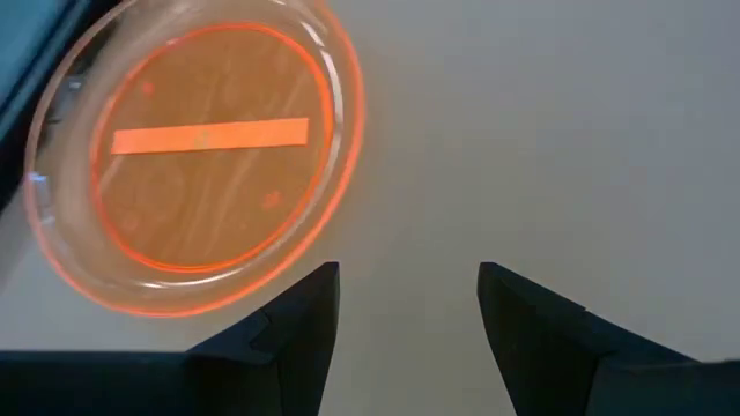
The gap between the jaw tips and the orange plate at (220, 191) is about 10.1 centimetres.
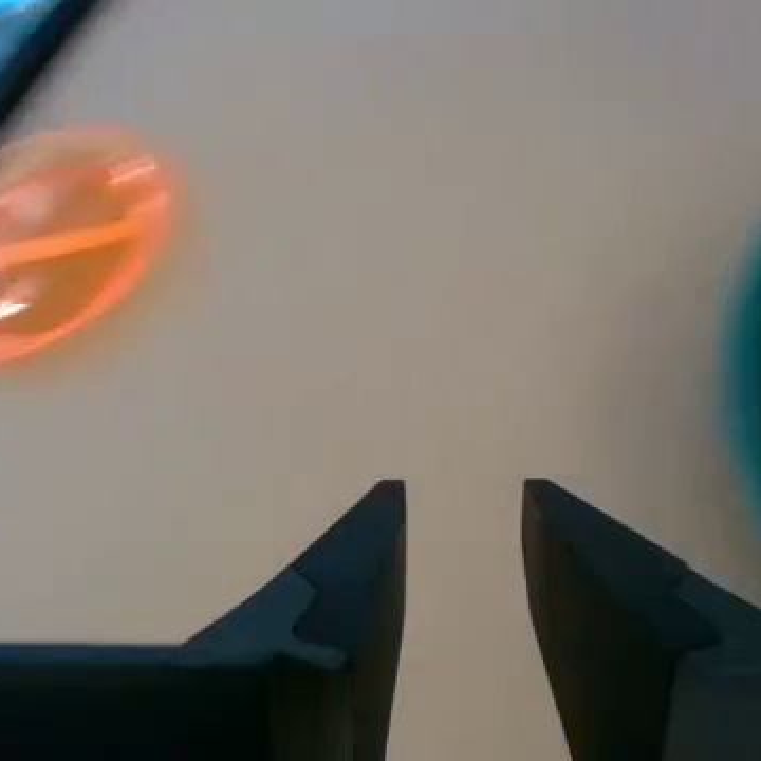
The gap between the jaw tips and the orange plate at (43, 250) is about 34.5 centimetres.
